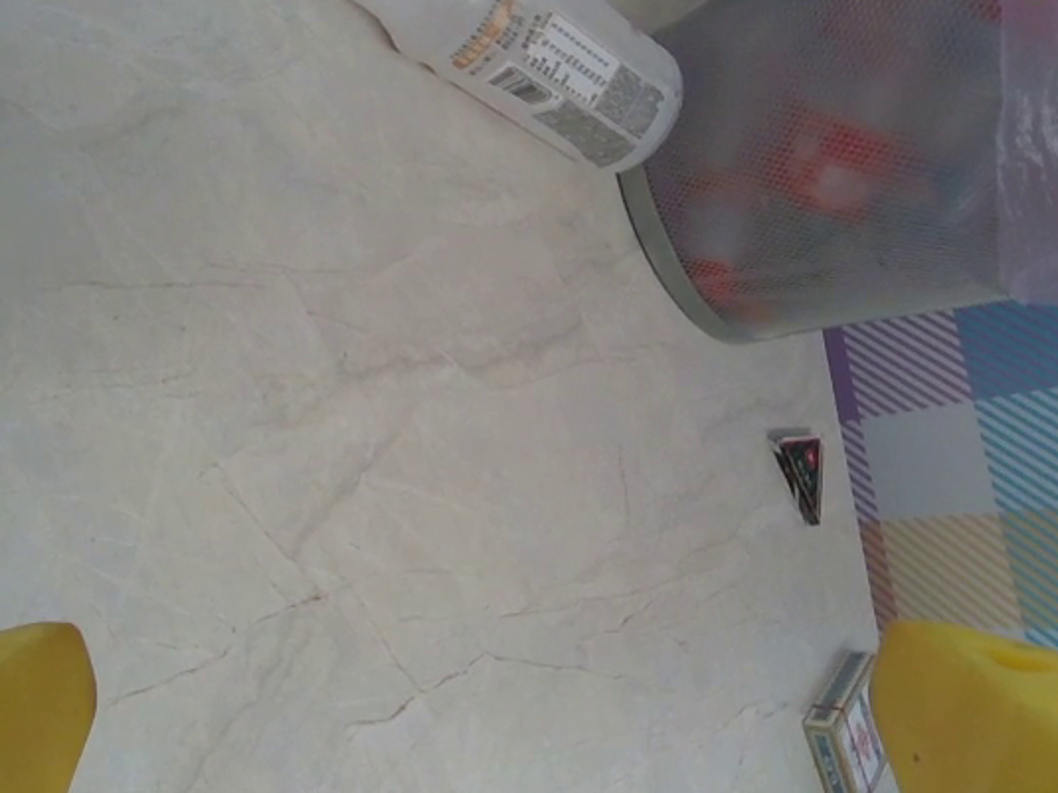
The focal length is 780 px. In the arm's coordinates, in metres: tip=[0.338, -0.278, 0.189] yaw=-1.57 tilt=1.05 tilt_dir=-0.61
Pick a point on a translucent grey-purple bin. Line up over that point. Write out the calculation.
Translucent grey-purple bin: pixel (882, 133)
Spot straight below the gripper: (35, 658)
Gap right in the image ≈ 0.265 m
Gap up in the image ≈ 0.218 m
Image right, in the arm's axes = (cos(yaw), sin(yaw)) = (cos(-1.57), sin(-1.57)) = (0.001, -1.000)
Image up, in the arm's axes = (-sin(yaw), cos(yaw)) = (1.000, 0.001)
Move = gap right × image right + gap up × image up = 0.265 × (0.001, -1.000) + 0.218 × (1.000, 0.001) = (0.218, -0.265) m
Goal = tip + move = (0.338, -0.278) + (0.218, -0.265) = (0.556, -0.543) m
Length of the move = √(0.218² + (-0.265)²) = 0.343 m
Lined up to begin with (within 0.02 m)? 0.343 ≥ 0.02, so no
